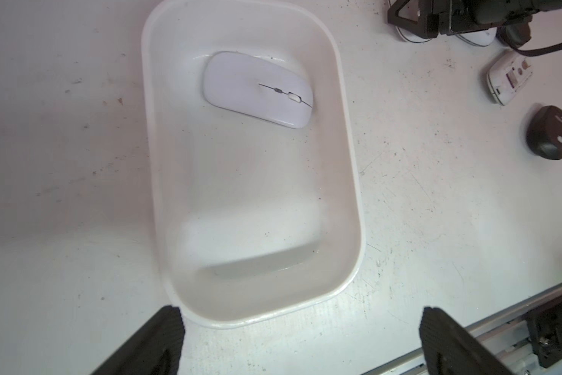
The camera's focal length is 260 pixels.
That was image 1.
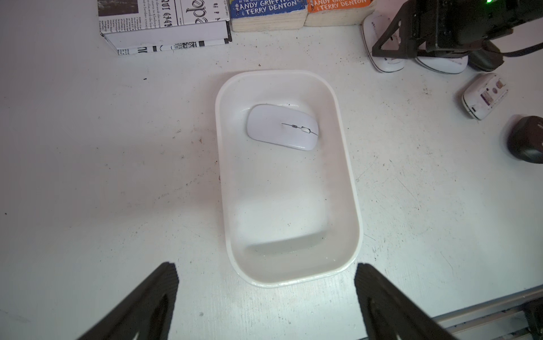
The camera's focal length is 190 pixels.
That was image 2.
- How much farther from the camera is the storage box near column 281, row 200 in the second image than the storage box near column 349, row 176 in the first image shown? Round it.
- 5 cm.
